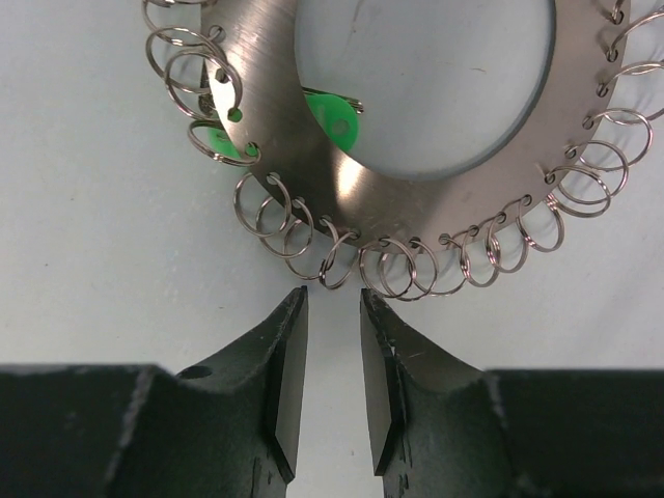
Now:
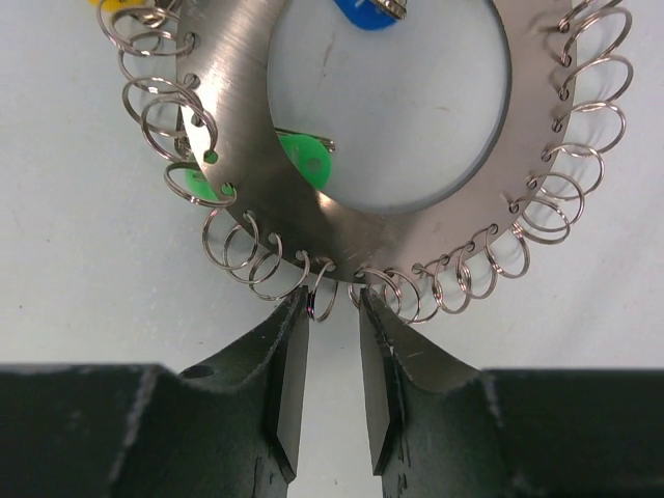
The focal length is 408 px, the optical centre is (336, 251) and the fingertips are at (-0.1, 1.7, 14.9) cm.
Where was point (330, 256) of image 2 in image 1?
[354, 222]
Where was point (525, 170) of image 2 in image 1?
[564, 138]
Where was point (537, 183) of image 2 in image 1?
[577, 152]
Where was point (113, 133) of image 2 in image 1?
[137, 88]
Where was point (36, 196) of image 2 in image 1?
[61, 154]
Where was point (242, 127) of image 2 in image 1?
[267, 84]
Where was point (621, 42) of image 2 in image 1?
out of view
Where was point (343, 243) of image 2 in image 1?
[369, 209]
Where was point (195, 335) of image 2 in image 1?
[216, 299]
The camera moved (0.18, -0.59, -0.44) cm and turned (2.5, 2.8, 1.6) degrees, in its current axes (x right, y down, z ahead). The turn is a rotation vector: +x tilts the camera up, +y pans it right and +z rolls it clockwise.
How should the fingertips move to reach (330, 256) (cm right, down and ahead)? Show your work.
Match in image 1: (354, 222)
Lens distortion: small
With the camera's turn undone = (354, 222) rotated by (-2.5, -2.8, -1.6) degrees = (333, 240)
Parallax in y = 240 - 256 = -16 px
Pixels from centre = 240 - 251 = -11 px
Depth = (focal length * move down - pixels from centre * move ahead) / parallax = (408 * (-0.59) - (-11) * (-0.44)) / (-16) = (-240.72 - 4.84) / (-16) = -245.56 / (-16) = 15.3 cm
Right of the camera = (x - centre x) * depth / focal length = (330 - 336) * 15.3 / 408 = -0.2 cm
Down from the camera = (y - centre y) * depth / focal length = (256 - 251) * 15.3 / 408 = 0.2 cm
From the fingertips = (right, down, depth) - fingertips = (-0.2, 0.2, 15.3) - (-0.1, 1.7, 14.9) = (-0.1, -1.5, 0.4) cm
Would closing now pinch that exact spot? maybe
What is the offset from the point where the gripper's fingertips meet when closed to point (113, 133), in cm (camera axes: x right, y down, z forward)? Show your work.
Match in image 1: (137, 88)
Lens distortion: small
With the camera's turn undone = (137, 88) rotated by (-2.5, -2.8, -1.6) degrees = (111, 110)
Parallax in y = 110 - 133 = -23 px
Pixels from centre = 110 - 251 = -141 px
Depth = (focal length * move down - pixels from centre * move ahead) / parallax = (408 * (-0.59) - (-141) * (-0.44)) / (-23) = (-240.72 - 62.04) / (-23) = -302.76 / (-23) = 13.2 cm
Right of the camera = (x - centre x) * depth / focal length = (113 - 336) * 13.2 / 408 = -7.2 cm
Down from the camera = (y - centre y) * depth / focal length = (133 - 251) * 13.2 / 408 = -3.8 cm
From the fingertips = (right, down, depth) - fingertips = (-7.2, -3.8, 13.2) - (-0.1, 1.7, 14.9) = (-7.1, -5.5, -1.7) cm
Would closing now pinch that exact spot? no
